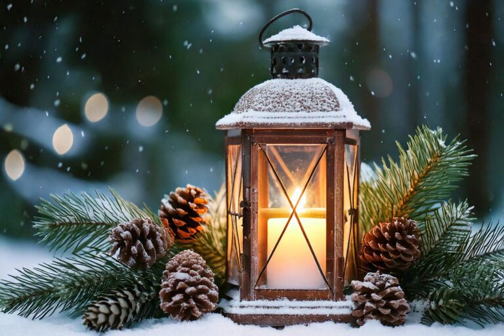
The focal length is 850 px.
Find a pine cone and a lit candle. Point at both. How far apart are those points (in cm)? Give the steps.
Pine cone: at (115, 309), depth ≈ 80.5 cm
Lit candle: at (296, 250), depth ≈ 84.0 cm
Difference in the image plane ≈ 18.1 cm
Depth difference = 84.0 − 80.5 = 3.5 cm
Total distance = √(difference in the image plane² + depth difference²) = √(18.1² + 3.5²) = 18.4 cm
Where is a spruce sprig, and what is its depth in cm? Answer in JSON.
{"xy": [83, 219], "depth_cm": 90.0}
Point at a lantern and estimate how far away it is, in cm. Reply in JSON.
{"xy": [292, 190], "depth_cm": 84.4}
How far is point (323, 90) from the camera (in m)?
0.853
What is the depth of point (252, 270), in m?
0.836
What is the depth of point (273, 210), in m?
0.858
